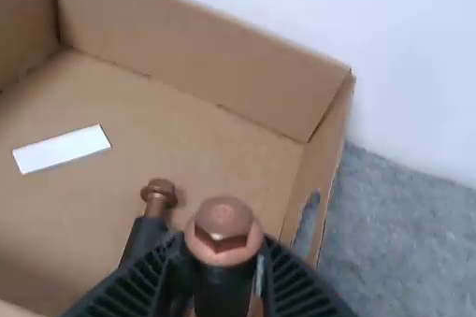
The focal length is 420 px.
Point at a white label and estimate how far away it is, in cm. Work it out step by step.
Position in the image: (62, 149)
Opposite edges: (16, 163), (107, 136)
Size in pixels = √((107 − 16)² + (163 − 136)²) = 95 px
True size ≈ 5.1 cm
Depth = focal length × true size / size in pixels = 420 × 5.1 / 95 = 22.5 cm
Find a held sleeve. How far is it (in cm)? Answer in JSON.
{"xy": [221, 297], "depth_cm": 11.9}
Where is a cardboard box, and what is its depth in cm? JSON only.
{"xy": [205, 42], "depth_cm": 25.1}
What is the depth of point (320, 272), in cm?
23.9
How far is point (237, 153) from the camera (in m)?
0.270
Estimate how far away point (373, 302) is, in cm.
23.6
